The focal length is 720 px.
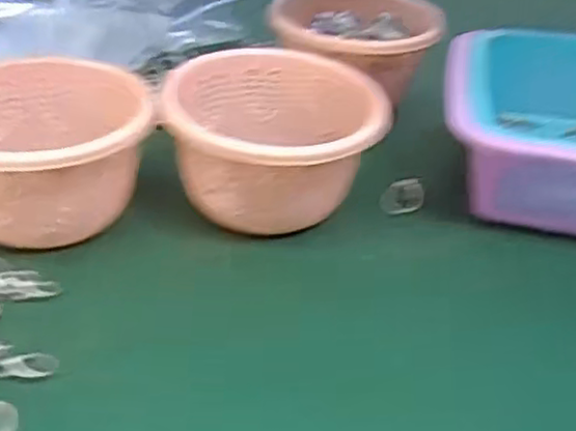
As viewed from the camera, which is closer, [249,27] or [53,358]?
[53,358]

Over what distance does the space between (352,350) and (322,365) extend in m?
0.024

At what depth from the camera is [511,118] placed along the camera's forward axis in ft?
2.097

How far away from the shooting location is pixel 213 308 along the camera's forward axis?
441mm

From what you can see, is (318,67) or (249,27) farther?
(249,27)

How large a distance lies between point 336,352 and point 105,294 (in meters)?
0.147

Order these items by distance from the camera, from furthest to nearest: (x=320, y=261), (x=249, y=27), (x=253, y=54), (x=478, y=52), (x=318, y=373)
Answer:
1. (x=249, y=27)
2. (x=478, y=52)
3. (x=253, y=54)
4. (x=320, y=261)
5. (x=318, y=373)

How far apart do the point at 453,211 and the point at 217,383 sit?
0.229 metres

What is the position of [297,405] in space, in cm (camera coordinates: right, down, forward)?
(0.5, 11.2, 42.4)

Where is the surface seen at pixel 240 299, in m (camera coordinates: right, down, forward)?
(-0.030, 0.053, 0.449)

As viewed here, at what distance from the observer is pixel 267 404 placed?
1.374 feet

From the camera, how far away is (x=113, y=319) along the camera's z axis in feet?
1.383

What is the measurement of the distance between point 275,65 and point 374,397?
259 mm

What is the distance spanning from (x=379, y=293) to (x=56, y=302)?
0.205 meters

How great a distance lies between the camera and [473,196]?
1.760ft

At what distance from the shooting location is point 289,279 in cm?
46.7

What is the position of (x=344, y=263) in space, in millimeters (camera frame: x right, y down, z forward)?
(37, 32, 484)

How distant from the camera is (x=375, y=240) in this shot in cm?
50.6

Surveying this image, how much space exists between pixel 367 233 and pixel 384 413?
0.411 ft

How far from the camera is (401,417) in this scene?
457mm

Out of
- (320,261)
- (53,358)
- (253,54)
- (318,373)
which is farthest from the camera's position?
(253,54)

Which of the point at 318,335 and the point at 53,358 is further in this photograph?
the point at 318,335

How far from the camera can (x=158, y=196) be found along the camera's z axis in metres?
0.521
